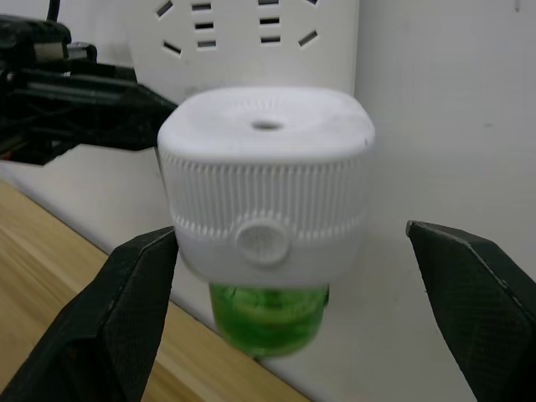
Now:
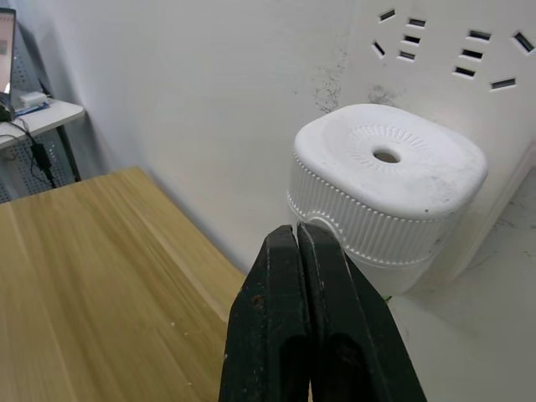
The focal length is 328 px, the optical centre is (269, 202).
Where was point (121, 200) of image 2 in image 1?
out of view
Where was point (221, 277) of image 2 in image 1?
hidden
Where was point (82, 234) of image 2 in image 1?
out of view
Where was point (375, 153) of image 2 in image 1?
moved
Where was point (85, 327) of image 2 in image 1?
out of view
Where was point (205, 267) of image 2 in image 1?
[86, 269]
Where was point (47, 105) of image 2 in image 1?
out of view
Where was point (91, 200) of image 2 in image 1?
out of view
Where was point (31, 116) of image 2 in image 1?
out of view
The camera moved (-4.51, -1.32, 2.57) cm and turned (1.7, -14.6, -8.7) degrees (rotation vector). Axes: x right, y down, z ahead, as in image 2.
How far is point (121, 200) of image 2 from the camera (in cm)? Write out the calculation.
In image 1: out of view, so can't triangulate
Depth ~ 47.9 cm
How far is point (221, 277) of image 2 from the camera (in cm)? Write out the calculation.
In image 1: hidden, so can't triangulate
Depth ~ 37.7 cm
